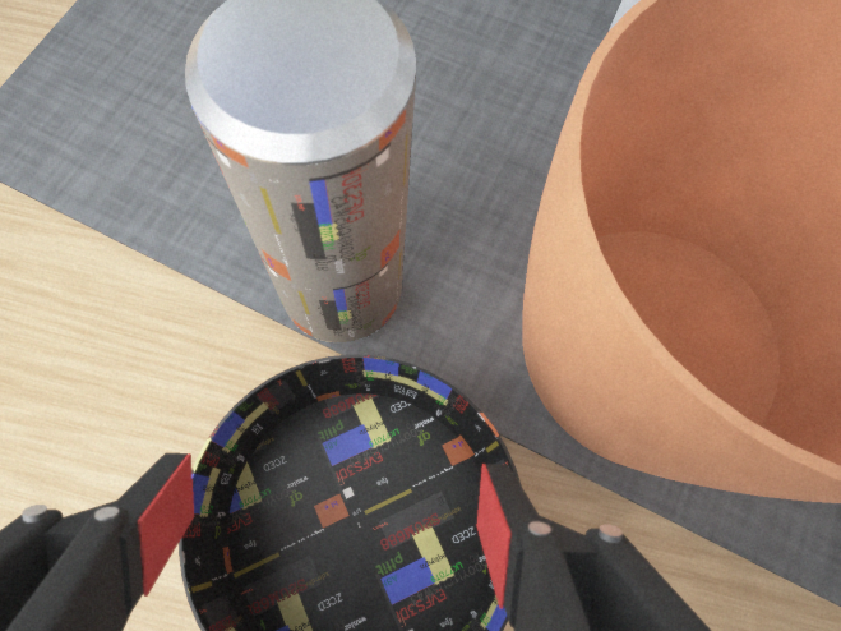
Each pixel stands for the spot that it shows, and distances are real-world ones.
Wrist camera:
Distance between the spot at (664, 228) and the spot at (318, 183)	18.7 centimeters
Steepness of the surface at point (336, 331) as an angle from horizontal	90°
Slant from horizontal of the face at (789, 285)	78°
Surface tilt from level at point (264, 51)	0°
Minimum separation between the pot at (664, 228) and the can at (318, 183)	3.7 centimeters
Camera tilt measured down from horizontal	69°
